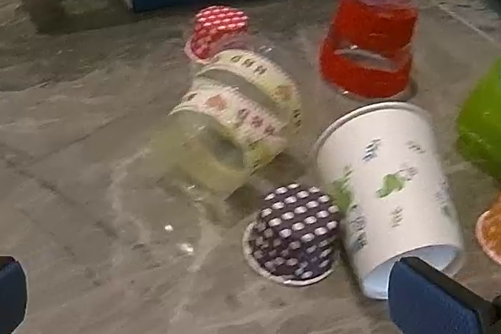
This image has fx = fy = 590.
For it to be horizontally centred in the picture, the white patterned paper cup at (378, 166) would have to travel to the left.
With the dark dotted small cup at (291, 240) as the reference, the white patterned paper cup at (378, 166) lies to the right in the picture.
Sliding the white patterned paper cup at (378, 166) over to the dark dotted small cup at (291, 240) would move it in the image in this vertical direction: down.
